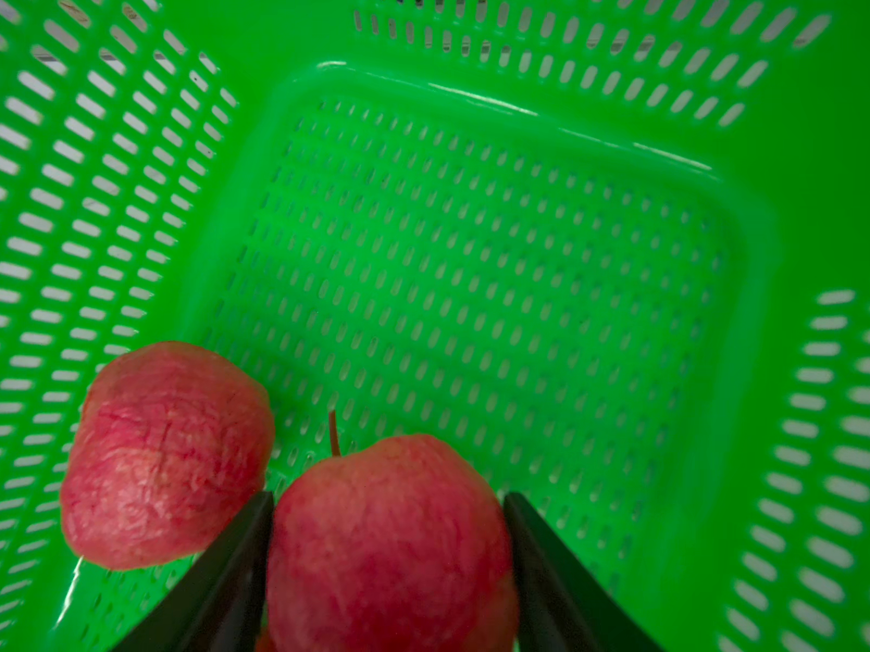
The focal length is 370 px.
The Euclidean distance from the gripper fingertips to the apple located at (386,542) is 28mm.
